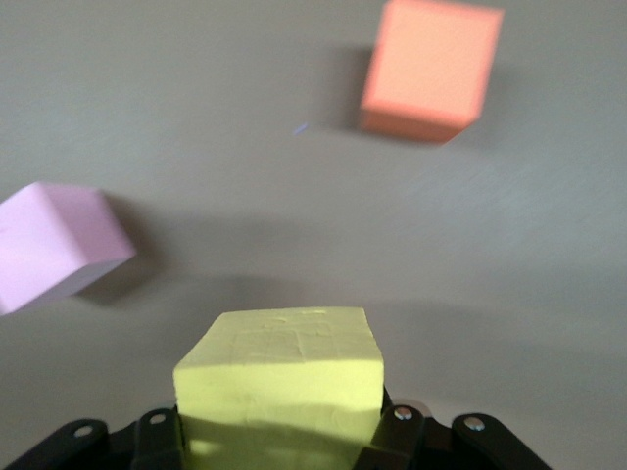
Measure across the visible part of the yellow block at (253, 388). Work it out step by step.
True size ≈ 6.1 cm
Edges: (175, 388), (382, 388)
Size in the image = 382 − 175 = 207 px
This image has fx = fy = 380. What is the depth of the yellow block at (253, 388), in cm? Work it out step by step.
Depth = focal length × true size / size in the image = 380 × 6.1 / 207 = 11.2 cm
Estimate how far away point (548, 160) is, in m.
0.267
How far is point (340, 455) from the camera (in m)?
0.113
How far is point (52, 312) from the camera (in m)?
0.299
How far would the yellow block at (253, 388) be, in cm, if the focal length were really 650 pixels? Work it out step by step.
Depth = focal length × true size / size in the image = 650 × 6.1 / 207 = 19.2 cm
